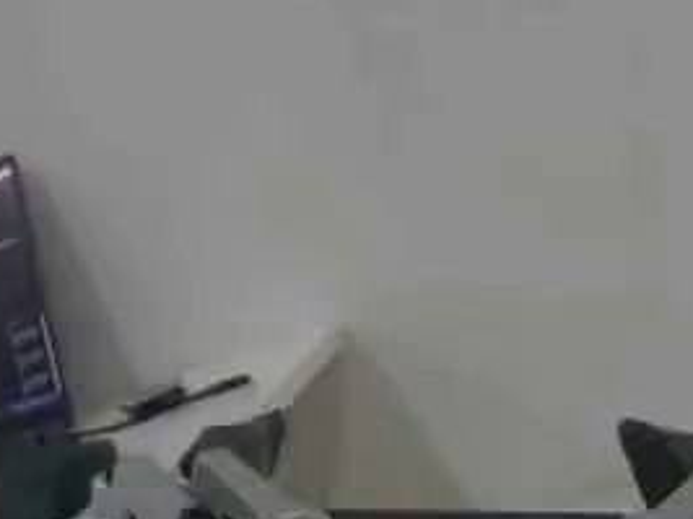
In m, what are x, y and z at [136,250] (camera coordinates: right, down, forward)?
(-0.191, -0.009, 0.804)

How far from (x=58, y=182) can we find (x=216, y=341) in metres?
0.210

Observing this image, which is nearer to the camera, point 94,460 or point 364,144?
point 94,460

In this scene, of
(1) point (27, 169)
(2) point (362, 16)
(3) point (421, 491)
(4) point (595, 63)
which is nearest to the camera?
(4) point (595, 63)

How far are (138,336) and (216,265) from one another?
0.112 metres

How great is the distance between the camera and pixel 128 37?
758 mm

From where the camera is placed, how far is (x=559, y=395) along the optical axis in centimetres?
69.6

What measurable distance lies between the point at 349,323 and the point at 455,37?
0.258 meters

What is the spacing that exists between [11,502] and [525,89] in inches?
17.67

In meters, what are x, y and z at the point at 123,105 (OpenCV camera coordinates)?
(-0.197, -0.138, 0.774)

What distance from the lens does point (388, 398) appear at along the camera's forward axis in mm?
751

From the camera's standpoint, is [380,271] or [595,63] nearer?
[595,63]

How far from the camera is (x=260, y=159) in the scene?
740 millimetres

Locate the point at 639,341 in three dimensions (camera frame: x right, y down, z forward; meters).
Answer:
(0.232, 0.064, 0.663)

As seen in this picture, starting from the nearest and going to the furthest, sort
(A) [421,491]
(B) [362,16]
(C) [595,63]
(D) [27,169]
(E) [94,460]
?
(E) [94,460] → (C) [595,63] → (B) [362,16] → (A) [421,491] → (D) [27,169]

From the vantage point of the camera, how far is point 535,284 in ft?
2.234

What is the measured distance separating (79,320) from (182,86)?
0.254 meters

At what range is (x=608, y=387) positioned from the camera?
681mm

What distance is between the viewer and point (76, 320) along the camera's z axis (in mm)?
844

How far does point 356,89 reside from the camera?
0.695 m

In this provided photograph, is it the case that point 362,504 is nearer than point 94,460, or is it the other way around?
point 94,460

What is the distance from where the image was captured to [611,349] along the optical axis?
2.206 feet

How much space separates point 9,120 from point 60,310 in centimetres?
18.5
